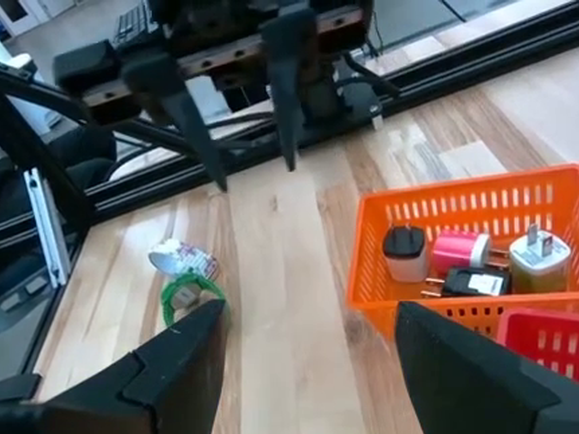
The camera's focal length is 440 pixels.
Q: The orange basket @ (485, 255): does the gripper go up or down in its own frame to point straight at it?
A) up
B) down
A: B
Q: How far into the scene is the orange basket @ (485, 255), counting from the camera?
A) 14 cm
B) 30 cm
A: B
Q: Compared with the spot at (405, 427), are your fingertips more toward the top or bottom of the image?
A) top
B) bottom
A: A
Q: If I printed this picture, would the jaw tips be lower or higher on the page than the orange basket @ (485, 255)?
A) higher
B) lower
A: B
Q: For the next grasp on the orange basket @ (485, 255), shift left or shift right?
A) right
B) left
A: A
